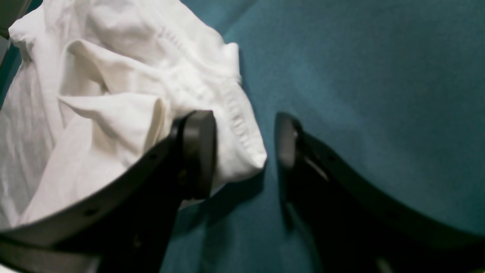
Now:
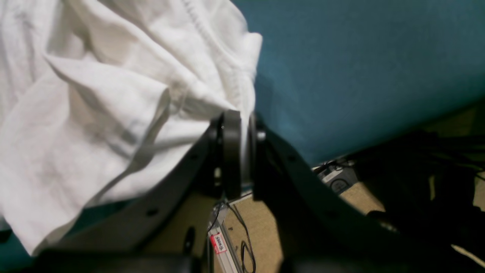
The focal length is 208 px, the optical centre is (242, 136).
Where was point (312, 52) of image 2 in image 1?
[429, 81]
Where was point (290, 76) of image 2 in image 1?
[398, 122]
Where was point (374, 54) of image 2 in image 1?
out of view
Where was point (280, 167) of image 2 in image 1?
on the gripper
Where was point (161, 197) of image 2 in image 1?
on the gripper
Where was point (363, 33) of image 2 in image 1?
out of view
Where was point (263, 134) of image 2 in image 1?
on the gripper
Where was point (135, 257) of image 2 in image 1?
on the gripper
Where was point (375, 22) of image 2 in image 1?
out of view
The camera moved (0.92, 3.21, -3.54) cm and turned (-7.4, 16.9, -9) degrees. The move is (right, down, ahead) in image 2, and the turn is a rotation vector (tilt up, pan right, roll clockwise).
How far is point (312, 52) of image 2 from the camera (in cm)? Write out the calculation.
In image 1: (429, 81)
Lens distortion: small
Corrected for the turn = (429, 81) rotated by (7.4, -16.9, 9) degrees = (350, 86)
Shift in x = 350 - 312 = 38 px
Pixels from centre = 350 - 242 = 108 px
Depth = (focal length × move right - pixels from centre × move ahead) / shift = (208 × 0.92 - 108 × (-3.54)) / 38 = (191.36 - (-382.32)) / 38 = 573.68 / 38 = 15.1 cm
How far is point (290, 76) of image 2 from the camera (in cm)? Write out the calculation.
In image 1: (398, 122)
Lens distortion: small
Corrected for the turn = (398, 122) rotated by (7.4, -16.9, 9) degrees = (321, 116)
Shift in y = 116 - 76 = 40 px
Pixels from centre = 116 - 136 = -20 px
Depth = (focal length × move down - pixels from centre × move ahead) / shift = (208 × 3.21 - (-20) × (-3.54)) / 40 = (667.68 - 70.8) / 40 = 596.88 / 40 = 14.9 cm
